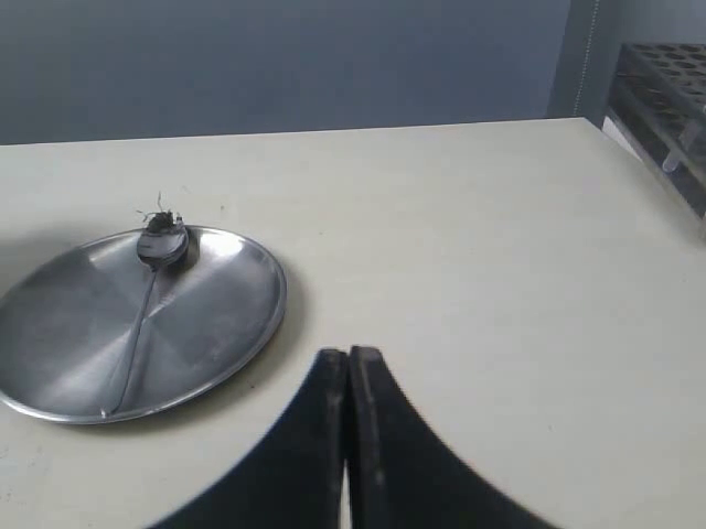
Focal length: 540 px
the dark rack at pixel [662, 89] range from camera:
53 centimetres
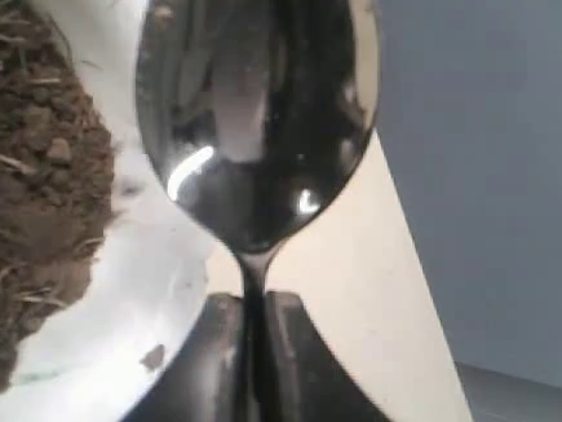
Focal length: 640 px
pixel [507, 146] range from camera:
66 centimetres
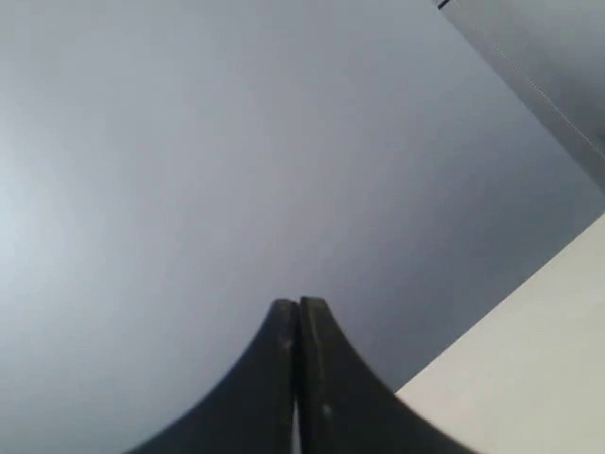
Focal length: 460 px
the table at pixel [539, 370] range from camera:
50 centimetres
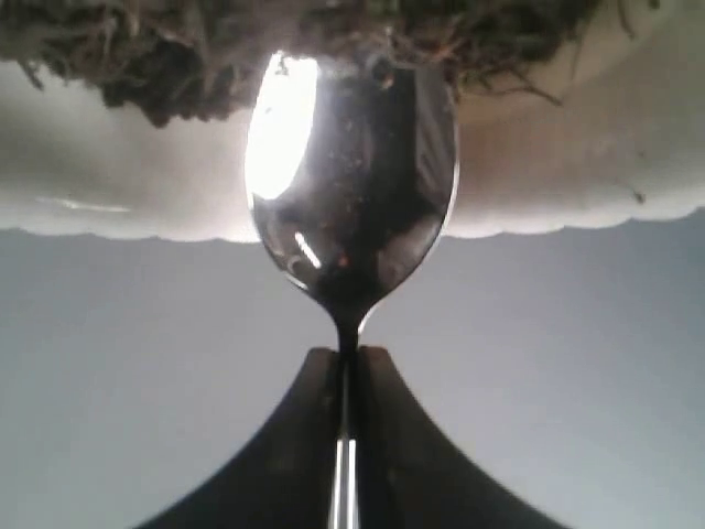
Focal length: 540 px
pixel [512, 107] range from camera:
9 centimetres
